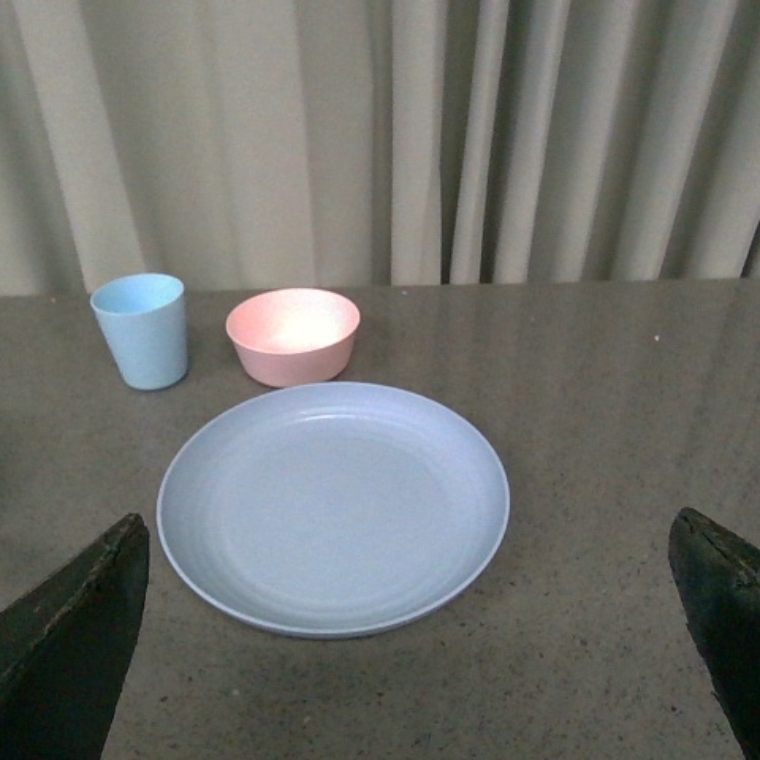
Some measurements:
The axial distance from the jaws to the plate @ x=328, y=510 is 24.5 cm.
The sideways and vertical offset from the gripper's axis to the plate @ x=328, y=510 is 2.6 cm left and 21.0 cm down.
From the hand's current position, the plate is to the left.
